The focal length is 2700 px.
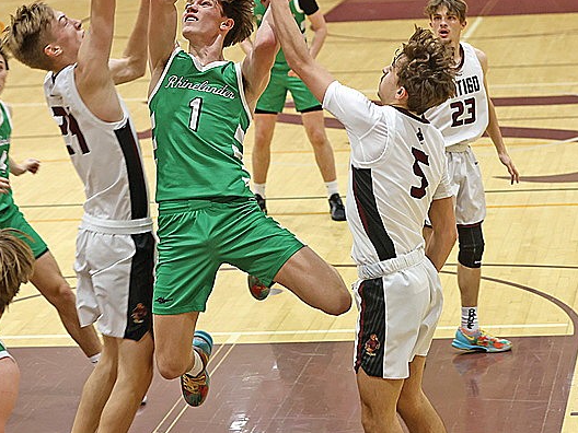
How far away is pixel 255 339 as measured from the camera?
1525 cm

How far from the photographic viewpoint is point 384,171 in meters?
9.44

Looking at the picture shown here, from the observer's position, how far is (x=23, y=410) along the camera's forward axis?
44.8ft

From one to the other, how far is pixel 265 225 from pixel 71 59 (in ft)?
3.44

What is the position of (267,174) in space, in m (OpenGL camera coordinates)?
(-0.17, 0.33, -21.37)

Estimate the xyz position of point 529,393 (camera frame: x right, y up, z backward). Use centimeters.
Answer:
(117, -86, -1319)

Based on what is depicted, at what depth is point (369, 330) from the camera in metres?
9.61

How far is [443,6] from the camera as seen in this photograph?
46.4ft

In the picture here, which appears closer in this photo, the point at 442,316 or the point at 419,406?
the point at 419,406

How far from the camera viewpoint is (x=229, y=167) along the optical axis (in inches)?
430

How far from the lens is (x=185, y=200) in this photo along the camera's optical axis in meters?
10.8

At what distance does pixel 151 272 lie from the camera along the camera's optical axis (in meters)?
11.1

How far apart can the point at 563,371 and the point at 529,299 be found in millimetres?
2191

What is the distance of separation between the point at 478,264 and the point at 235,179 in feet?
11.7

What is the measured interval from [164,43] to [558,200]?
9352mm

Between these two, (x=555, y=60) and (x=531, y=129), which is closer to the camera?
(x=531, y=129)

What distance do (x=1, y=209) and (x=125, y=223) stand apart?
204 centimetres

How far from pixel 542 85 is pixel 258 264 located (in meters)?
16.8

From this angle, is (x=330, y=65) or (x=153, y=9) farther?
(x=330, y=65)

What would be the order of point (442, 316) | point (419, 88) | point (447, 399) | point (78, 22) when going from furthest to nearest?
point (442, 316), point (447, 399), point (78, 22), point (419, 88)

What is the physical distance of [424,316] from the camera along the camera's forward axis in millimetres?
9692

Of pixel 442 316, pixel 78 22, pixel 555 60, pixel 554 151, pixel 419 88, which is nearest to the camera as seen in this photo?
pixel 419 88

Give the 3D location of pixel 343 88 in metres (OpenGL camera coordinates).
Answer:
(0.19, 0.45, -9.50)
